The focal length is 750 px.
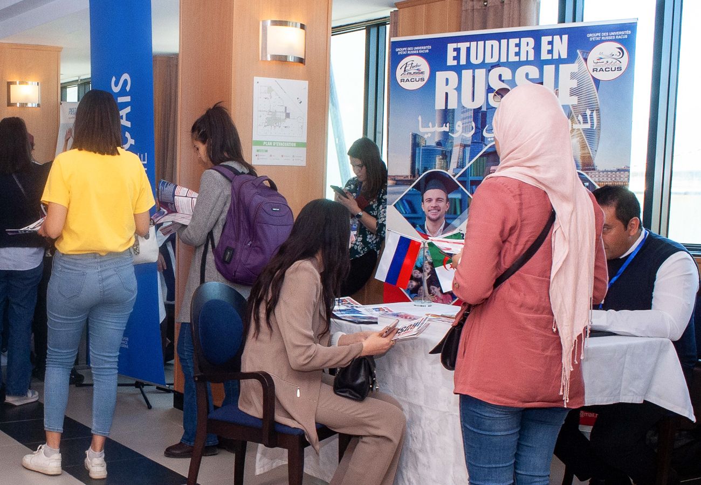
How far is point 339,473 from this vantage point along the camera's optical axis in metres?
2.44

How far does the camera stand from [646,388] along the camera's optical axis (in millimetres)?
2314

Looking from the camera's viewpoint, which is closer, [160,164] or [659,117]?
[659,117]

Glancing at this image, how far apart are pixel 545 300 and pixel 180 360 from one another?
1998mm

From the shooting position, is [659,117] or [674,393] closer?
[674,393]

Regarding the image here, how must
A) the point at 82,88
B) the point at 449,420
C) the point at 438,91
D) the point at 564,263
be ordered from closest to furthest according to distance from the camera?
the point at 564,263
the point at 449,420
the point at 438,91
the point at 82,88

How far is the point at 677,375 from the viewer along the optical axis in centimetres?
233

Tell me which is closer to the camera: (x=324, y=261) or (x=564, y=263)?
(x=564, y=263)

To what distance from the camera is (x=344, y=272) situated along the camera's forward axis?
239 cm

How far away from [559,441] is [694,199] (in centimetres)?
233

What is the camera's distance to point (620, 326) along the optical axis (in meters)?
2.37

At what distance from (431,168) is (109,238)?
1858 millimetres

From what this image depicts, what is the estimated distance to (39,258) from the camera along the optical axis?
160 inches

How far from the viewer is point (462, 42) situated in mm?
3961

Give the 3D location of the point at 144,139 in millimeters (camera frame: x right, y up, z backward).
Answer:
(-1097, 546, -3984)

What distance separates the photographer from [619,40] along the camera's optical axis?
357 centimetres

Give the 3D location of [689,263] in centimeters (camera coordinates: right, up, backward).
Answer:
(112, -7, -248)

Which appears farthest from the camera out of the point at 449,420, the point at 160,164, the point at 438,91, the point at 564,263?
the point at 160,164

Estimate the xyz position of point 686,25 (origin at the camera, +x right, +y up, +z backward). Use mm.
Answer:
(1932, 1247, -4305)

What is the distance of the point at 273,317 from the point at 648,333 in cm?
118

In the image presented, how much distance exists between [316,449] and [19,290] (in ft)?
7.92

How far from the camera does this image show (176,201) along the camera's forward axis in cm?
328

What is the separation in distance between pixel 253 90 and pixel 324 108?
1.42 ft
